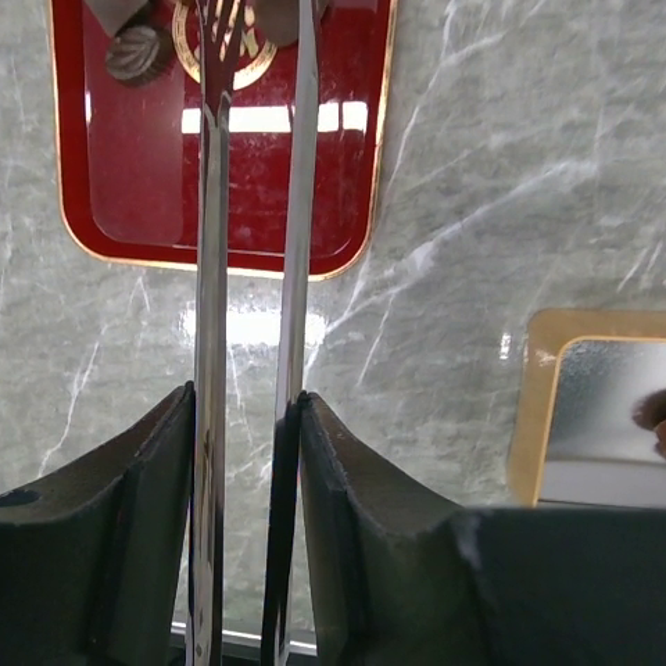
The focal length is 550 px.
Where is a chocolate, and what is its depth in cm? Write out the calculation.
Pixel: (140, 49)
Opposite edges: (124, 84), (153, 27)
Size in the image = √((153 - 124)² + (84 - 27)²) = 64 px
Physical size ≈ 3.0 cm
Depth = focal length · physical size / size in the image = 550 · 3.0 / 64 = 25.8 cm
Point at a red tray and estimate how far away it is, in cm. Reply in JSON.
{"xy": [128, 139], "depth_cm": 29.4}
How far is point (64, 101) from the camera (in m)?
0.28
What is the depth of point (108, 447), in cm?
9.9
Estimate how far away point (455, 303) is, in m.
0.29
